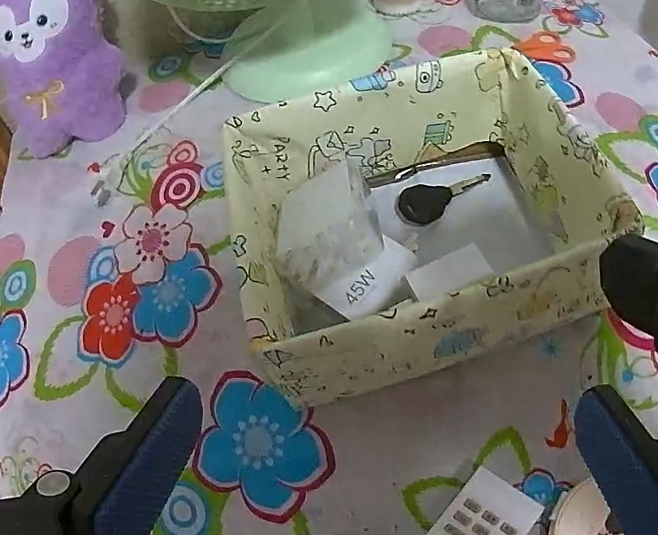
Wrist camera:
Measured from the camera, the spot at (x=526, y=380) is 27.3cm away.
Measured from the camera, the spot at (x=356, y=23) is 44.7cm away.
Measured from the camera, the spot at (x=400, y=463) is 26.3cm away.
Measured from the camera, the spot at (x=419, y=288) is 26.5cm away.
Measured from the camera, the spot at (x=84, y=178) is 42.4cm away.
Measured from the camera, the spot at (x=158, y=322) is 33.3cm away.
